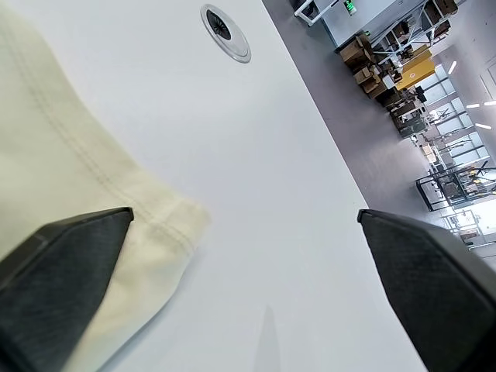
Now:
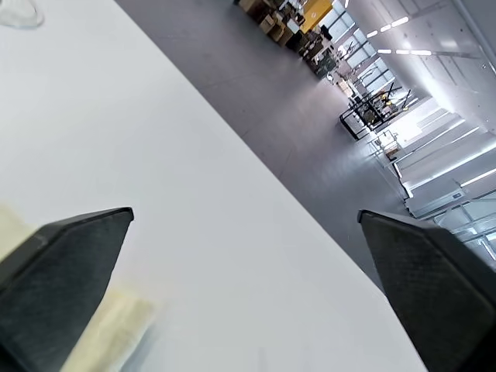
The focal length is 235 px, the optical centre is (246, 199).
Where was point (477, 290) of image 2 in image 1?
on the gripper
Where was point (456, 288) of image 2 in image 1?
on the gripper
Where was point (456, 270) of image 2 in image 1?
on the gripper
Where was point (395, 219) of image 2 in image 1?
on the gripper
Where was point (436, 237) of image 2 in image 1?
on the gripper
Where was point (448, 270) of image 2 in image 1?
on the gripper
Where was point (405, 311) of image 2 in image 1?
on the gripper
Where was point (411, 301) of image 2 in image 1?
on the gripper
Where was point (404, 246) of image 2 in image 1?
on the gripper
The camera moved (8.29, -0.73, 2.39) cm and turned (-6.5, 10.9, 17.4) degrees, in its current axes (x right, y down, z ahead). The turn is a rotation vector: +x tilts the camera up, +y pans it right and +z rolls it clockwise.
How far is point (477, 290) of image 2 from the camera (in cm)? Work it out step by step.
In image 1: it moves with the camera, so can't triangulate
Depth: about 5.0 cm
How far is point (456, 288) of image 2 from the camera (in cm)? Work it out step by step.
In image 1: it moves with the camera, so can't triangulate
Depth: about 5.4 cm
